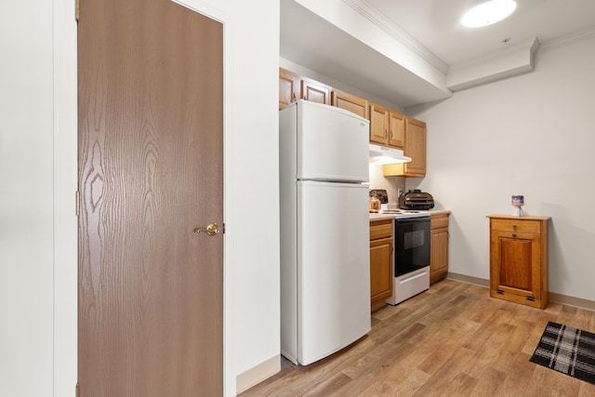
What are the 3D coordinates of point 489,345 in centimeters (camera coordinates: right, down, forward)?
(144, 111, 205)

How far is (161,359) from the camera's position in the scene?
1.31 meters

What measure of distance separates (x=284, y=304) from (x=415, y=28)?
278 cm

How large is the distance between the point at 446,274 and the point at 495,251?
878 mm

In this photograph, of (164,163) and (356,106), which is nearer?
(164,163)

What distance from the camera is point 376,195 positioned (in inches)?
136

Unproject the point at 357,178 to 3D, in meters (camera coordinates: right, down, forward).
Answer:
(0.46, -0.15, 2.09)

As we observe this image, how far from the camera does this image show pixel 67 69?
1.08 meters

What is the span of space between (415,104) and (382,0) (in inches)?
82.9

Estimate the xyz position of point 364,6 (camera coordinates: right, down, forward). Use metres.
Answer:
(0.57, -1.63, 2.32)

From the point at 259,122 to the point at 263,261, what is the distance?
86 cm

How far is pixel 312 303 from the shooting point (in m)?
1.80

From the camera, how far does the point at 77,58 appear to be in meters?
1.10

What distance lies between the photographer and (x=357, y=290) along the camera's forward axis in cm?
209

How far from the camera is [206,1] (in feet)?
4.75

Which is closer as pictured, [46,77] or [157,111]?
[46,77]

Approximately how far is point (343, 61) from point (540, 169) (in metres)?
2.46

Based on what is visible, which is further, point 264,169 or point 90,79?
point 264,169

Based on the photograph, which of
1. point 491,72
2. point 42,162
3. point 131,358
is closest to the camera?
point 42,162

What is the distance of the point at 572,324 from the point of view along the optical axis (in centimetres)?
238

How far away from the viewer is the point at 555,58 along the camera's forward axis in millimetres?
2887

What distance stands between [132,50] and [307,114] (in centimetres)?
98

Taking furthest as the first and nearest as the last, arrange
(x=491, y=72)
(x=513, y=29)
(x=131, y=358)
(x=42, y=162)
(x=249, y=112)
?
1. (x=491, y=72)
2. (x=513, y=29)
3. (x=249, y=112)
4. (x=131, y=358)
5. (x=42, y=162)
